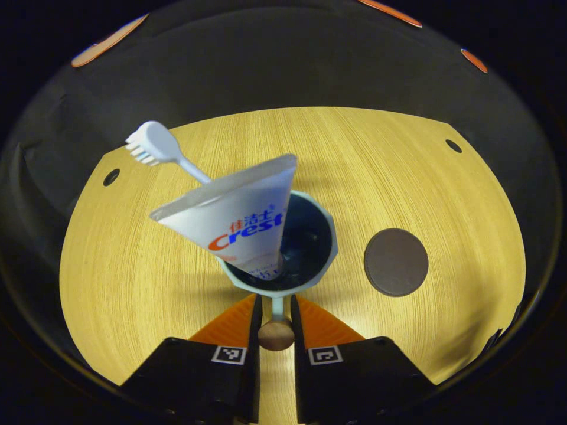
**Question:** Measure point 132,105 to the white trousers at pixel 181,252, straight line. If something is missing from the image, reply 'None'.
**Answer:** None

**Question:** Order point 426,252 and point 244,341 by distance to the camera: which is closest?
**Answer:** point 244,341

**Question:** distance between point 128,119 and point 239,148?
**Answer:** 0.344 m

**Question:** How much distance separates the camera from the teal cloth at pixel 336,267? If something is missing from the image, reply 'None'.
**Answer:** None

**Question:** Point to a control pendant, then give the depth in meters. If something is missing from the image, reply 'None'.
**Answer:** None

